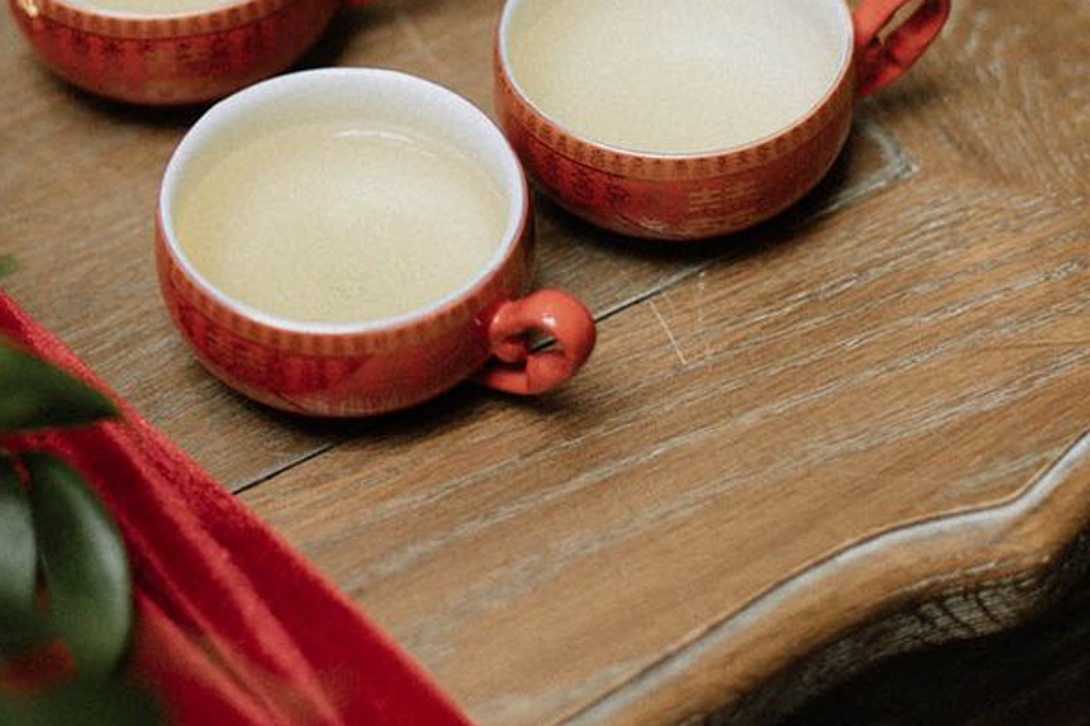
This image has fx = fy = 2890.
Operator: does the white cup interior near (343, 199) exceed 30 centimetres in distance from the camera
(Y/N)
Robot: Y
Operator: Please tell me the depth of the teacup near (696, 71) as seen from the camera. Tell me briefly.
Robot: Roughly 54.8 centimetres from the viewpoint.
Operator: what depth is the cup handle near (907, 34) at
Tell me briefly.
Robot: 55.2 centimetres or so.
